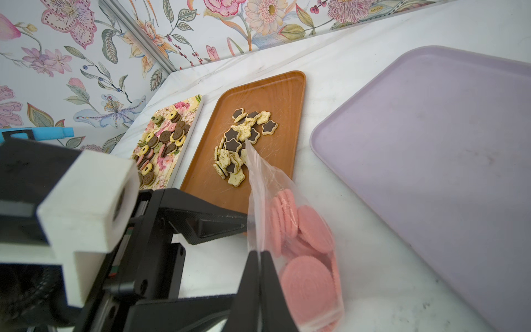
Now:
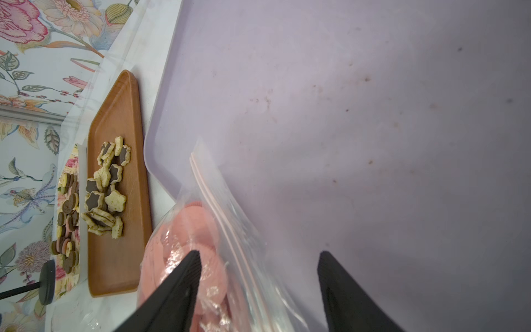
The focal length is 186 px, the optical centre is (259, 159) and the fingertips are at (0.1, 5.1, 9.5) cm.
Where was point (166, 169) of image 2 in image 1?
[329, 158]
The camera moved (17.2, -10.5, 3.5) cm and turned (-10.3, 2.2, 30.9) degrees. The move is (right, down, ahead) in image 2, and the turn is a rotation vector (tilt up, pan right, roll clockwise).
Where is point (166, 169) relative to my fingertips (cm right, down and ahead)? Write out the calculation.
Same point in image 1: (329, 158)
Lens distortion: small
Without the rotation = (329, 158) rotated by (10.3, -2.2, -30.9) degrees = (304, 91)
Parallax in x = 304 - 166 = 138 px
Pixels from centre = 304 - 259 = 45 px
Depth = (focal length × move right - pixels from centre × move ahead) / parallax = (186 × 17.2 - 45 × 3.5) / 138 = (3199.2 - 157.5) / 138 = 3041.7 / 138 = 22.0 cm
Right of the camera = (x - centre x) × depth / focal length = (166 - 259) × 22.0 / 186 = -11.0 cm
Down from the camera = (y - centre y) × depth / focal length = (169 - 159) × 22.0 / 186 = 1.2 cm
Offset = (right, down, depth) - fingertips = (-11.0, 1.2, 22.0) - (0.1, 5.1, 9.5) = (-11.1, -3.9, 12.5) cm
Would closing now pinch that exact spot? no
